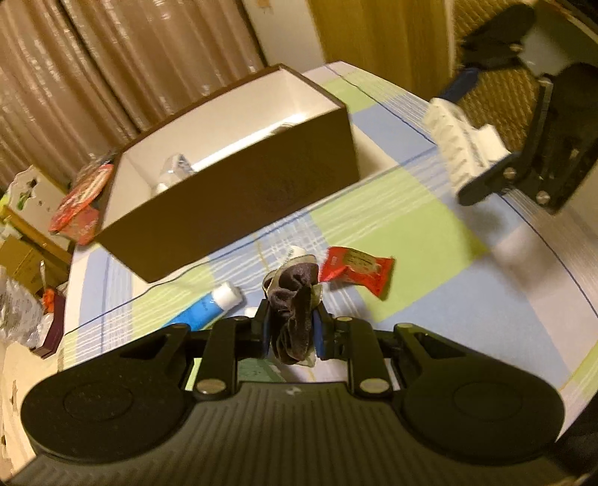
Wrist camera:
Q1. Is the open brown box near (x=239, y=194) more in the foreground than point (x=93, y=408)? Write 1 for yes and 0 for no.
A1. 0

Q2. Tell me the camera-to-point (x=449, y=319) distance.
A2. 22.2 centimetres

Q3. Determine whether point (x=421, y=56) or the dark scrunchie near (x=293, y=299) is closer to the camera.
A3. The dark scrunchie near (x=293, y=299)

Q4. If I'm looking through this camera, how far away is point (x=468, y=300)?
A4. 22.4 centimetres

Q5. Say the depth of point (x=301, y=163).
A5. 30.8 centimetres

